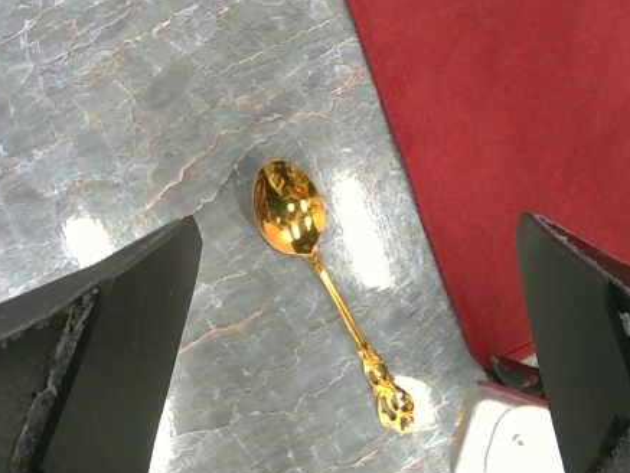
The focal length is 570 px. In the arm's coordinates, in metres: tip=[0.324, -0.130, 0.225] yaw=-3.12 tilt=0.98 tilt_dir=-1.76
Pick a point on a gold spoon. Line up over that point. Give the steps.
Gold spoon: pixel (289, 208)
Going straight down, the gripper lands at: (264, 214)
Offset right in the image ≈ 0.013 m
Offset up in the image ≈ 0.004 m
Image right, in the arm's axes = (cos(yaw), sin(yaw)) = (cos(-3.12), sin(-3.12)) = (-1.000, -0.022)
Image up, in the arm's axes = (-sin(yaw), cos(yaw)) = (0.022, -1.000)
Move = offset right * image right + offset up * image up = 0.013 * (-1.000, -0.022) + 0.004 * (0.022, -1.000) = (-0.013, -0.004) m
New position = tip + move = (0.324, -0.130) + (-0.013, -0.004) = (0.311, -0.134) m
Distance to move = sqrt((-0.013)^2 + (-0.004)^2) = 0.014 m
Lined up before moving (within 0.02 m)? 0.014 < 0.02, so yes
